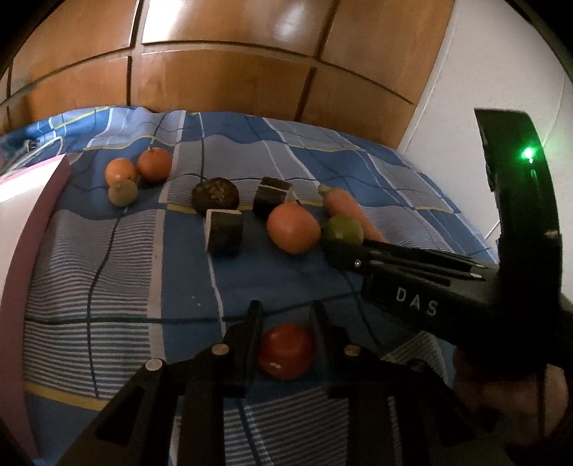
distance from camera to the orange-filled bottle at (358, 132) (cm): orange-filled bottle not found
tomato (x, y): (285, 350)
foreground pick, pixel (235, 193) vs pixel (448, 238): pixel (235, 193)
